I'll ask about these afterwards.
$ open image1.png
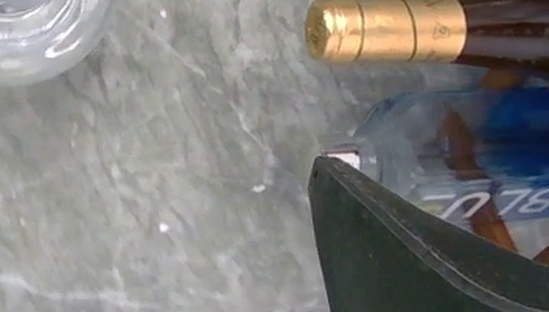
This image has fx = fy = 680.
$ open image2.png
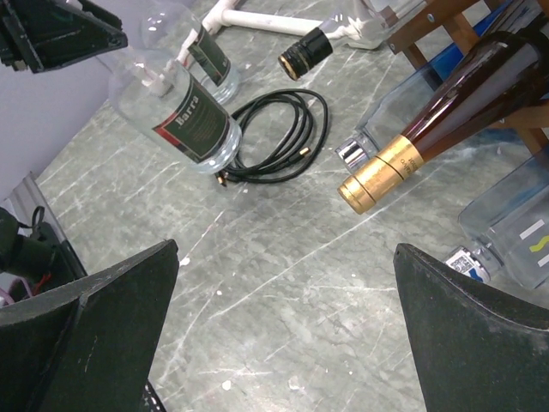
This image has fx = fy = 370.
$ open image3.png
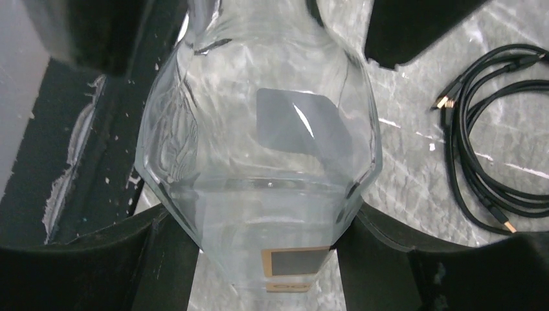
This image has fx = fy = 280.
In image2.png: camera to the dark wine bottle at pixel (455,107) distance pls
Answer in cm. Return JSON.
{"value_cm": 25.1}
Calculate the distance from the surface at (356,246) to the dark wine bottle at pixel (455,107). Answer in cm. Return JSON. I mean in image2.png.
{"value_cm": 19.6}
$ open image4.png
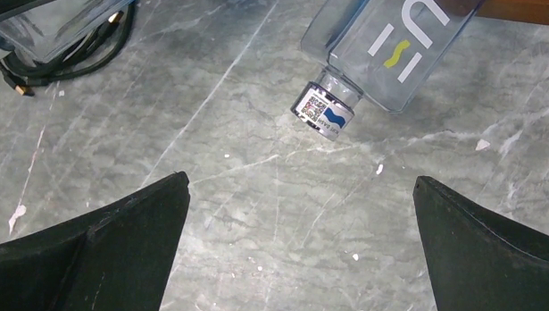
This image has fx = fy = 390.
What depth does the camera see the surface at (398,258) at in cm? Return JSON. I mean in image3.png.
{"value_cm": 6.2}
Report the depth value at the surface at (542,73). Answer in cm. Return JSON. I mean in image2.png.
{"value_cm": 23.7}
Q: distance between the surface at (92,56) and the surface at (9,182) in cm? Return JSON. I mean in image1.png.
{"value_cm": 9.1}
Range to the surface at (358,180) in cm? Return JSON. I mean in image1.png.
{"value_cm": 13.1}
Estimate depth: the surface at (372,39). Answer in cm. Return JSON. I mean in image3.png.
{"value_cm": 8.5}
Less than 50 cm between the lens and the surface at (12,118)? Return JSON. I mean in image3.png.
{"value": true}
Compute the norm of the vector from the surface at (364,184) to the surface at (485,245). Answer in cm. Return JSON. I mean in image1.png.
{"value_cm": 3.0}
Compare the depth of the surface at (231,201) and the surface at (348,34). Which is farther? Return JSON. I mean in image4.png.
{"value": "surface at (231,201)"}
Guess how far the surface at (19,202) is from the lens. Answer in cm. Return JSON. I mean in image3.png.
{"value_cm": 26.0}
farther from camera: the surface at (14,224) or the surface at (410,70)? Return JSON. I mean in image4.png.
{"value": "surface at (14,224)"}
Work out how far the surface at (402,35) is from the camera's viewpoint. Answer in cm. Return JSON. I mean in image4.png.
{"value_cm": 19.6}
